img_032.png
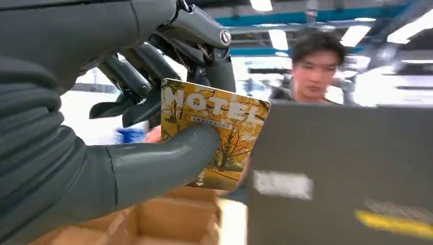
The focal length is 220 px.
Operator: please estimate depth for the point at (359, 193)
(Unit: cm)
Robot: It's roughly 25.8 centimeters from the lens.
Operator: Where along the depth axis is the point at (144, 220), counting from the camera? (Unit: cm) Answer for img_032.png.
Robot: It's 27.6 centimeters away.
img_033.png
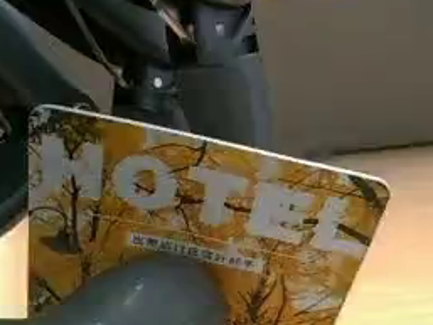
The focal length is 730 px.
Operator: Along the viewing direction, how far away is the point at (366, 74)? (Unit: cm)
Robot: Its depth is about 41.6 centimeters.
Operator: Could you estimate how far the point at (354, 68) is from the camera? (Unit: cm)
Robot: Roughly 41.4 centimeters.
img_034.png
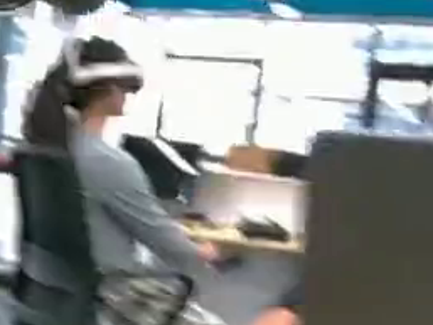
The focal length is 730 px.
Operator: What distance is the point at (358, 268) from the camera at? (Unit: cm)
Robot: The camera is 25.3 centimeters from the point at (358, 268).
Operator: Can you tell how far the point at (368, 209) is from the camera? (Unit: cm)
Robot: Depth: 25.2 centimeters.
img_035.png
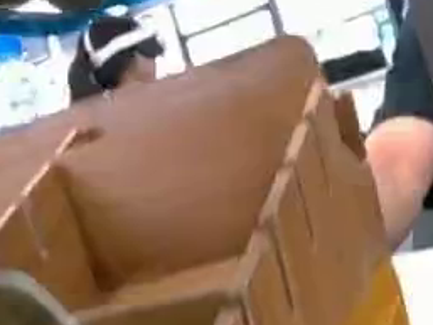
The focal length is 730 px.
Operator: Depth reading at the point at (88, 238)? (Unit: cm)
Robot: Somewhere near 26.1 centimeters.
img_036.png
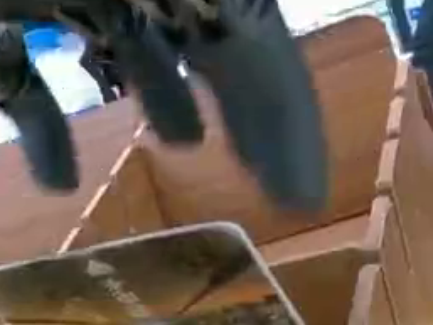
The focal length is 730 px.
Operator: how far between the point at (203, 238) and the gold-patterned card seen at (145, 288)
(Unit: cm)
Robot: That's roughly 1.8 centimeters.
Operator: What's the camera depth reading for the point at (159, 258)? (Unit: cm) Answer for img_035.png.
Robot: Maybe 25.5 centimeters.
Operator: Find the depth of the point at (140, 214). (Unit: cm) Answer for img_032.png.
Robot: 27.3 centimeters from the camera.
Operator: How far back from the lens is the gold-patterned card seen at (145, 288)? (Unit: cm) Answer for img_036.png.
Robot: Roughly 12.3 centimeters.
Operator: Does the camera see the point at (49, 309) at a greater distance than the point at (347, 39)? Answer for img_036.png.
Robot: No
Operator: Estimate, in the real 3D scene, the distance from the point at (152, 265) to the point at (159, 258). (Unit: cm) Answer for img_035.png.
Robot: Around 0.4 centimeters.
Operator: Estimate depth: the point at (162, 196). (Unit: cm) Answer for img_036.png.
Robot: It's roughly 27.0 centimeters from the lens.
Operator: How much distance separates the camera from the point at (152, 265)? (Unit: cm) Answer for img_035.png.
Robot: Its depth is about 25.7 centimeters.
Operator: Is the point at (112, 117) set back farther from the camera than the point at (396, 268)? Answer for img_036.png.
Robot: Yes
